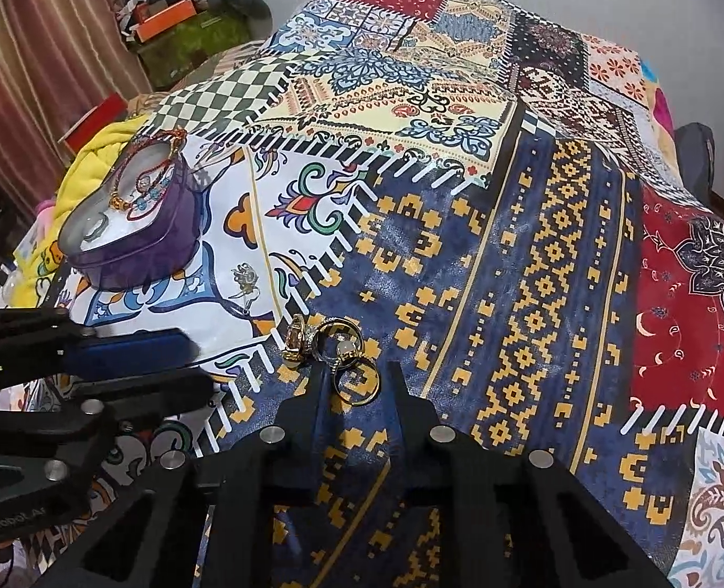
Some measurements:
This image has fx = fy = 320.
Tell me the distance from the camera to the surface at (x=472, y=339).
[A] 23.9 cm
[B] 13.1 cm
B
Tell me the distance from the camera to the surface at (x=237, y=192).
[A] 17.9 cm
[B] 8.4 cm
A
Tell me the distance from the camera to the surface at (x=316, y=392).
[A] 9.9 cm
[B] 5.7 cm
A
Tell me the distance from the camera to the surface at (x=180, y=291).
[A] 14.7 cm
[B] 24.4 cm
A
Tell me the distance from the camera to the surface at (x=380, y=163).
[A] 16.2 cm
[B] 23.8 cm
A
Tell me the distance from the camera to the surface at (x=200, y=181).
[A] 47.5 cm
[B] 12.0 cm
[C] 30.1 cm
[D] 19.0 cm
D
